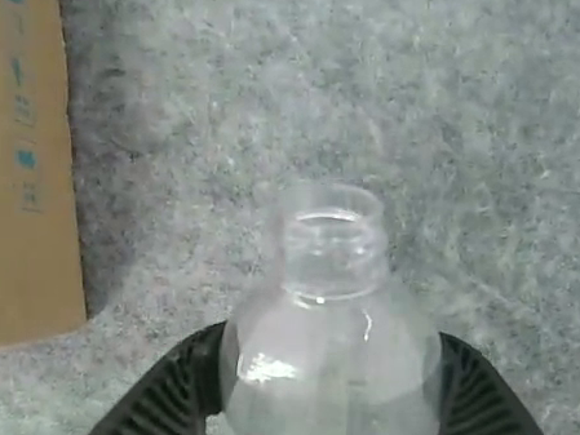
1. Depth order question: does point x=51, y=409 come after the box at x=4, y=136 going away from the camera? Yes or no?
yes
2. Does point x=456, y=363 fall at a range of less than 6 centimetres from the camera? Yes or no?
no
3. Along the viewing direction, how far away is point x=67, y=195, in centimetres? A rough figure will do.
Maybe 19 centimetres.
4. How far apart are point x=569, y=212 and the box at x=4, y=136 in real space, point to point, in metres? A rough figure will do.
Roughly 0.16 metres in a straight line.
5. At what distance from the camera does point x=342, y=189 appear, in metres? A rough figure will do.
0.19 metres or so.
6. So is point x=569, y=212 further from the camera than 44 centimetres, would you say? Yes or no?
no
